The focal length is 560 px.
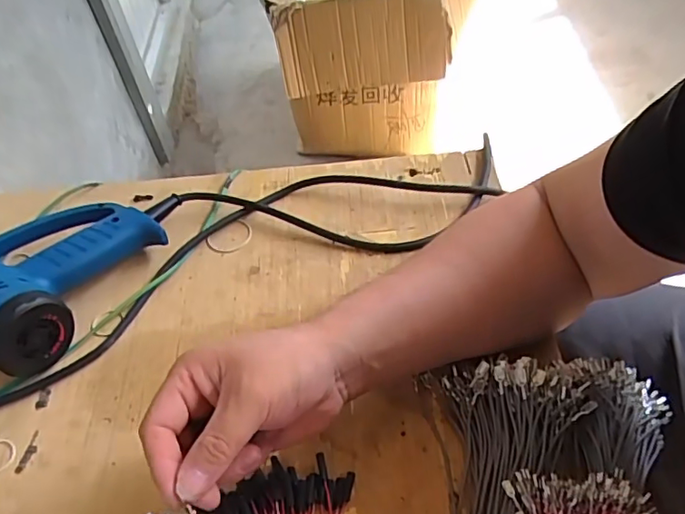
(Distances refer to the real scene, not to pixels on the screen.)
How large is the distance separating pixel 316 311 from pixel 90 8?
0.994 m

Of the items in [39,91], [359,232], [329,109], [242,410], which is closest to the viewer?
[242,410]

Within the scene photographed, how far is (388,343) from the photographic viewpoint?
372 mm

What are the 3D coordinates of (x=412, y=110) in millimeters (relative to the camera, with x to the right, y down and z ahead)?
(192, -399, 1579)

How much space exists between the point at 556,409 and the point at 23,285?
423 mm

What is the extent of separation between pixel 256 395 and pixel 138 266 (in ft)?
0.909

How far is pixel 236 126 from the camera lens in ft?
5.575

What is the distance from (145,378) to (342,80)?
1.155 meters

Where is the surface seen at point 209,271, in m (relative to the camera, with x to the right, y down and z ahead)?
(-0.127, 0.015, 0.529)

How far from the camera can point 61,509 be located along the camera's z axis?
384 millimetres

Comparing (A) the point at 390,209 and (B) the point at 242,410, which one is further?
(A) the point at 390,209

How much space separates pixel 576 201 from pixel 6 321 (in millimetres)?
449

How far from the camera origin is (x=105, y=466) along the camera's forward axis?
0.406 m

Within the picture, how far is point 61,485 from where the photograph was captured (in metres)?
0.397

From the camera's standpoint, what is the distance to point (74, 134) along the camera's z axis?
42.08 inches

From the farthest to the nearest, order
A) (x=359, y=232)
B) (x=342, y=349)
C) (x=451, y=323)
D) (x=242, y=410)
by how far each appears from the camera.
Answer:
(x=359, y=232)
(x=451, y=323)
(x=342, y=349)
(x=242, y=410)

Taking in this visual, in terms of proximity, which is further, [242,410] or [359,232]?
[359,232]

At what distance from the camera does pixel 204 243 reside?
54.9cm

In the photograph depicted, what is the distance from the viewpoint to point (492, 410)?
16.05 inches

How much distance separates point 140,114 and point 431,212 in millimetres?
1047

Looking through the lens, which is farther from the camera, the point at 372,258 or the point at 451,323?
the point at 372,258

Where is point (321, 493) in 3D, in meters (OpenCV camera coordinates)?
(-0.015, 0.168, 0.382)

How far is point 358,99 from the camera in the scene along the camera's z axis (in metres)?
1.523
